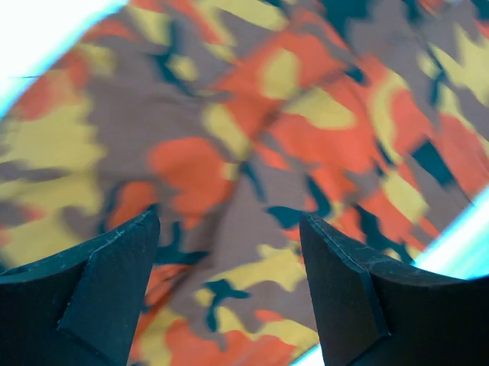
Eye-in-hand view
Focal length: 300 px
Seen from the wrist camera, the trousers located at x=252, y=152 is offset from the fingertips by 18 mm to the right.
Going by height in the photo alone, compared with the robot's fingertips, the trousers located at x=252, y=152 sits higher.
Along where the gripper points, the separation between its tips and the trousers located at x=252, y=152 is 134 mm.
